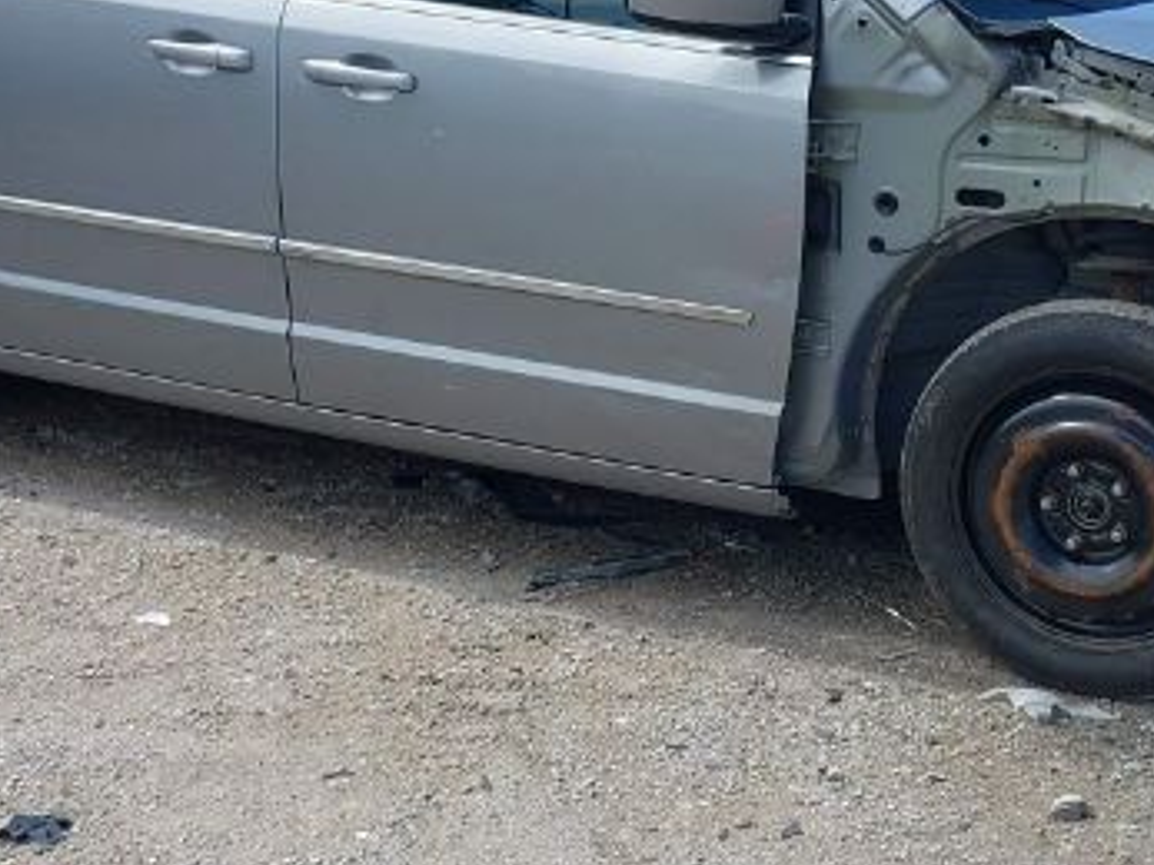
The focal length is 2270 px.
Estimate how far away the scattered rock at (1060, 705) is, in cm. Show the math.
Endpoints: (985, 692), (1112, 722)
Real span ≈ 24.5 cm
Apparent span = √((1112 - 985)² + (722 - 692)²) = 130 px
Depth = focal length × real span / apparent span = 2270 × 24.5 / 130 = 427.8 cm
